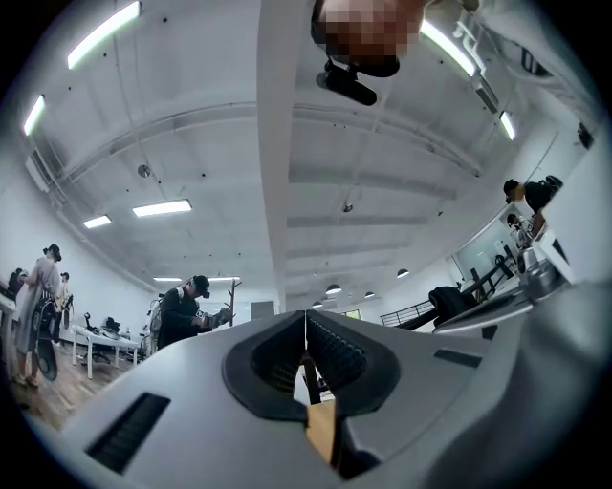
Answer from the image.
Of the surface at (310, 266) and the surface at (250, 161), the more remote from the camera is the surface at (310, 266).
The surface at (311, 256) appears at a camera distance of five hundred thirty centimetres.
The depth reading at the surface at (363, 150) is two hundred thirty-seven centimetres.
